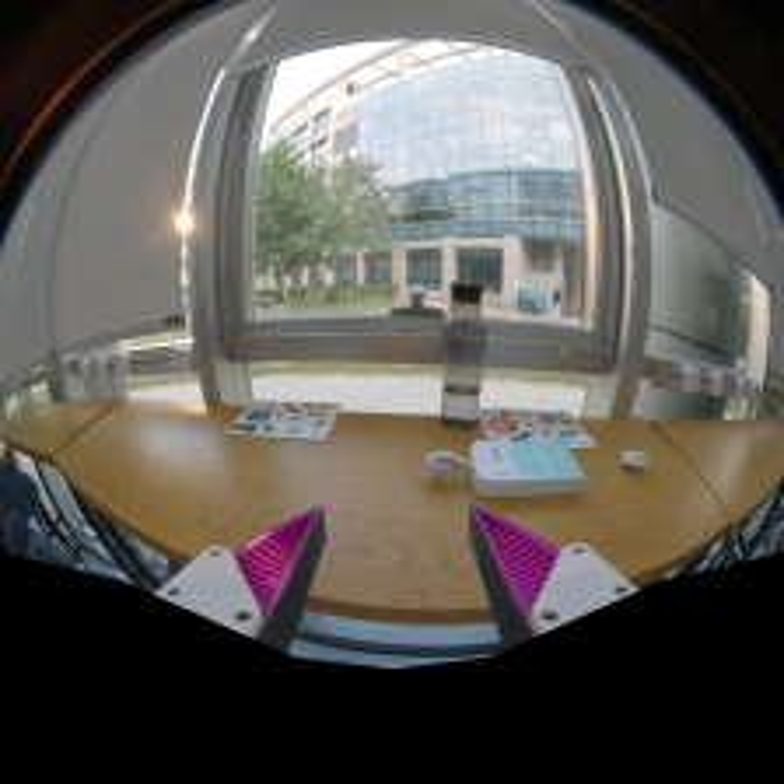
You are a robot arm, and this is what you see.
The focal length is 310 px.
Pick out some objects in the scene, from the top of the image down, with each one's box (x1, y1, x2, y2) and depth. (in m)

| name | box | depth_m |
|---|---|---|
| clear water bottle | [441, 280, 486, 430] | 0.477 |
| sticker sheet | [224, 402, 340, 441] | 0.568 |
| sticker sheet | [480, 410, 598, 448] | 0.544 |
| white power strip | [472, 441, 588, 497] | 0.377 |

